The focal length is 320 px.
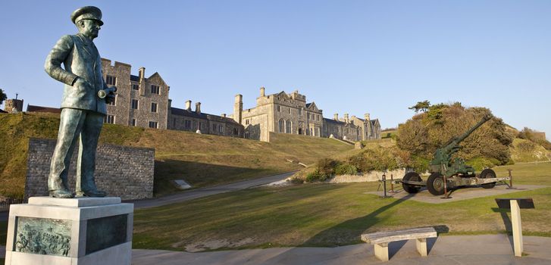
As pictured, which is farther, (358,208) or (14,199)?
(14,199)

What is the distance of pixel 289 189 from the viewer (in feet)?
69.6

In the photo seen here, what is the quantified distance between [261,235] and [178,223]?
14.9 feet

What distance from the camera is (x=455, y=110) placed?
33438 mm

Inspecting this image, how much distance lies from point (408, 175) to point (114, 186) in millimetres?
20623

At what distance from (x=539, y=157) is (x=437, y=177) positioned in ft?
102

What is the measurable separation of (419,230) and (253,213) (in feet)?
24.0

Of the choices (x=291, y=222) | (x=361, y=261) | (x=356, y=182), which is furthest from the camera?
(x=356, y=182)

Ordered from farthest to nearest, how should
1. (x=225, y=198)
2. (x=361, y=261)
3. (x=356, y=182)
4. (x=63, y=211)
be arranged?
(x=356, y=182)
(x=225, y=198)
(x=361, y=261)
(x=63, y=211)

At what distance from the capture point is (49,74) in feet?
13.2

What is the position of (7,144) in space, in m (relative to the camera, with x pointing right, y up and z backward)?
(-21.36, -0.94, -25.53)

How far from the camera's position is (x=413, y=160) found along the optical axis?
2725 cm

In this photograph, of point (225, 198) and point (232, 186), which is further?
point (232, 186)

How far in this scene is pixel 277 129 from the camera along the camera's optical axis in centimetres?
6556

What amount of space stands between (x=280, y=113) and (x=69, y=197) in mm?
63292

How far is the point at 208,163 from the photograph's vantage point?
117 ft

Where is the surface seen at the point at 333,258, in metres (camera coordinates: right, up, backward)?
(1.11, -2.41, -6.12)

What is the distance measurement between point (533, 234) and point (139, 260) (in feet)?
28.3

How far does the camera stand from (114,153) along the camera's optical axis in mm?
24438

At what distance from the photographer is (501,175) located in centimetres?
2044

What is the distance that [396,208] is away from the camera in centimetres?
1095

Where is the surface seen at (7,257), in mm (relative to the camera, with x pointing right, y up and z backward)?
(-2998, -1406, -3594)

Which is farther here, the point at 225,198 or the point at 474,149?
the point at 474,149
